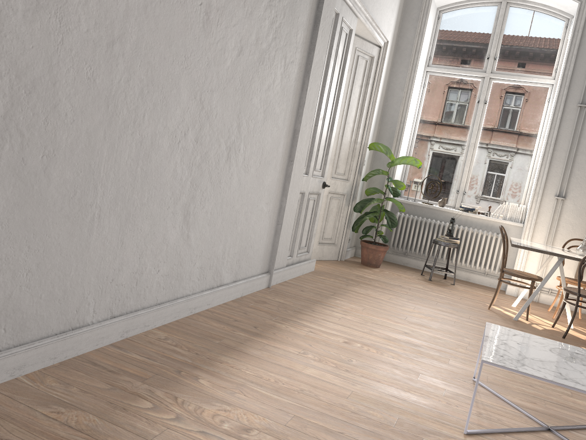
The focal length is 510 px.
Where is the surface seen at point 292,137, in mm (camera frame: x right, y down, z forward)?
(-8, -771, 4521)

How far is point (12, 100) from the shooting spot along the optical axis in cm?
198

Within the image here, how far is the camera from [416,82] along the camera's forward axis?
713 cm

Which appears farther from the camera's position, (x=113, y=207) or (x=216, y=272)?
(x=216, y=272)

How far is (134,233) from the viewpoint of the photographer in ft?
9.28

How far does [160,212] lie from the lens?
9.85 feet

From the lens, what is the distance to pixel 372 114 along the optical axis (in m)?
6.64

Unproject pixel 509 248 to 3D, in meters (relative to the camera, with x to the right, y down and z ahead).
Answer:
(2.95, 0.33, 6.91)

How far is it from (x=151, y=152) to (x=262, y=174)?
1428 millimetres

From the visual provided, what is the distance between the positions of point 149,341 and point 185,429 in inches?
36.6

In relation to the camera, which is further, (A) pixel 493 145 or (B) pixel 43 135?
(A) pixel 493 145

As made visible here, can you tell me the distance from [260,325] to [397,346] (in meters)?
1.01

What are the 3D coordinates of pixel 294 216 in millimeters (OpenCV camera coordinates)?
(14, -74, 4987)

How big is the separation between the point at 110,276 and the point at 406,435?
1707mm

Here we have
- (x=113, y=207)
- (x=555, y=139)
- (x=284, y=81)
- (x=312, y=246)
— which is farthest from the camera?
(x=555, y=139)

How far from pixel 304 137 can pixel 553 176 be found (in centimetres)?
360

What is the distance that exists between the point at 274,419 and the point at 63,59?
1.83 m

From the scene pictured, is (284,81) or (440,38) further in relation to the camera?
(440,38)

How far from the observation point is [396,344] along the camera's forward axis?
12.3 ft

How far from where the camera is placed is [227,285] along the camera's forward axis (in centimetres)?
396

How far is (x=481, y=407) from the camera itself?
9.49ft

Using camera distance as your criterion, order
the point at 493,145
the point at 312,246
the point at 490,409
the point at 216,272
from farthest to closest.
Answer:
the point at 493,145 → the point at 312,246 → the point at 216,272 → the point at 490,409

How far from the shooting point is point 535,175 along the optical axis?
671 centimetres
